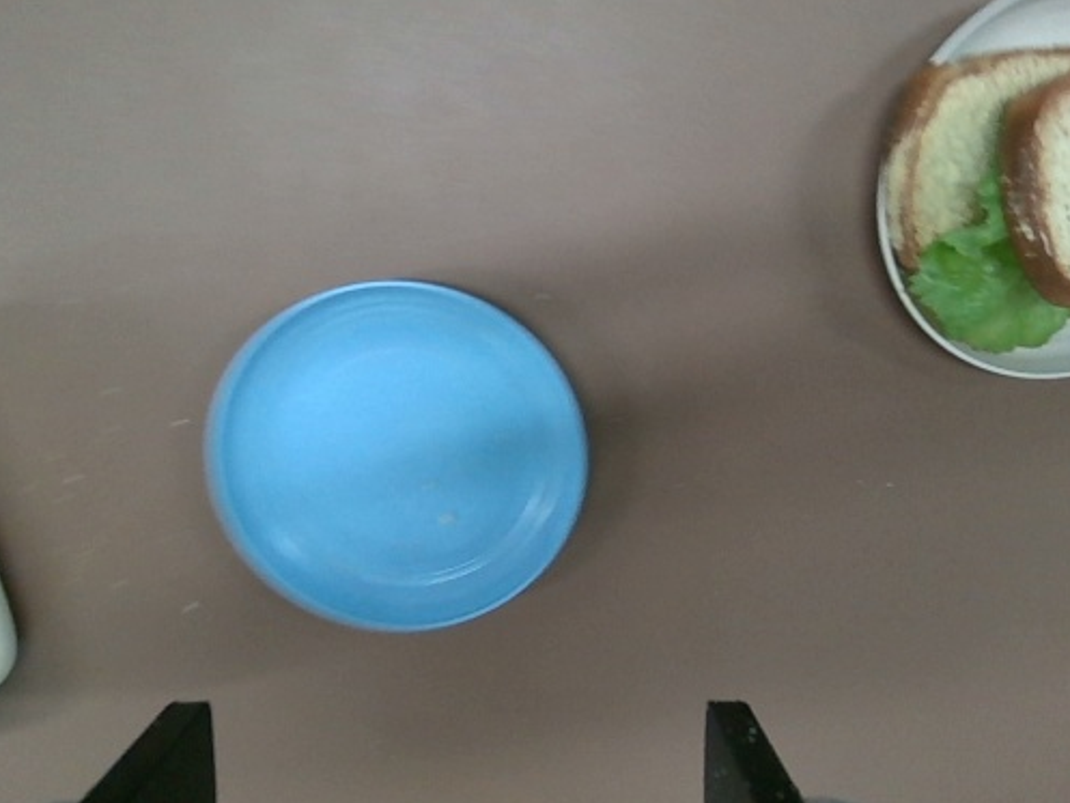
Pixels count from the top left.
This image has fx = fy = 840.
I'd like to know the width of the blue plate.
Answer:
~20.3 cm
